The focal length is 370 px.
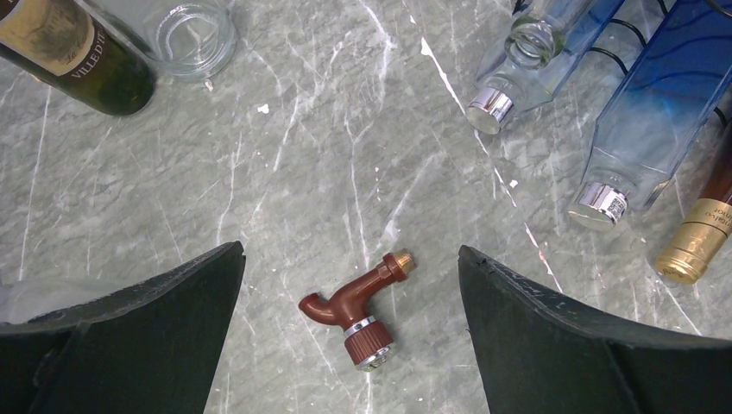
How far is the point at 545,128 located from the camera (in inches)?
13.79

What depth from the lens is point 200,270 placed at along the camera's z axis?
112 mm

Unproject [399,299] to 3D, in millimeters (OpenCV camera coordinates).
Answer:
(31, 81, 335)

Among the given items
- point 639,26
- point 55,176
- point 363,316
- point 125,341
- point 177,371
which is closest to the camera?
point 125,341

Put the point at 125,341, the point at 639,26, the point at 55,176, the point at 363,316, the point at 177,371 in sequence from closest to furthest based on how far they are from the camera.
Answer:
1. the point at 125,341
2. the point at 177,371
3. the point at 363,316
4. the point at 639,26
5. the point at 55,176

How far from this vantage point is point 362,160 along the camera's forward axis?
36.4 cm

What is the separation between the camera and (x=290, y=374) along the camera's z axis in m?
0.333

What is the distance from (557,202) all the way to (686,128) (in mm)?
108

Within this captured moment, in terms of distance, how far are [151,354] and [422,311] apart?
0.886 feet

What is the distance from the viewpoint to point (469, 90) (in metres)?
0.366

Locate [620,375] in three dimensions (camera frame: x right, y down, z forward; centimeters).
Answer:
(3.8, 2.5, 5.5)

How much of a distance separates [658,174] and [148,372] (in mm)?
303

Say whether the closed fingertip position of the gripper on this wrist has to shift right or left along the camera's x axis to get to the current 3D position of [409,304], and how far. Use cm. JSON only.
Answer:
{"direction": "right", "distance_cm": 4.6}

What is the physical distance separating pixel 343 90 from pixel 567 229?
0.827 ft

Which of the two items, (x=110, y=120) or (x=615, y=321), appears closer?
(x=615, y=321)

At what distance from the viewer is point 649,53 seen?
0.286 metres

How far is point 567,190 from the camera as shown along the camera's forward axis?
337 mm

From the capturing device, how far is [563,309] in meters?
0.084

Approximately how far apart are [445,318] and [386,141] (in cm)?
17.4

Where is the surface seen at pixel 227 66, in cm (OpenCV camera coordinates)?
(-15.0, -15.5, 40.3)

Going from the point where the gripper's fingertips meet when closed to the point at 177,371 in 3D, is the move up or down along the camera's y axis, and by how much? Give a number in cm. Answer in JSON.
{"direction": "down", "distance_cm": 2.6}

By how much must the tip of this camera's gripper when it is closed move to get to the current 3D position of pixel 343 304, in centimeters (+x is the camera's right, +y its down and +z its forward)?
(-1.2, 6.3, 16.6)

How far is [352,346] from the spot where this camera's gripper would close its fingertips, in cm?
17.7

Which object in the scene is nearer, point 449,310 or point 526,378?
point 526,378

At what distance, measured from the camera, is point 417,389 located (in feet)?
1.047

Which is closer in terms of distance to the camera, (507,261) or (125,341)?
(125,341)

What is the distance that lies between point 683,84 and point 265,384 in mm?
410
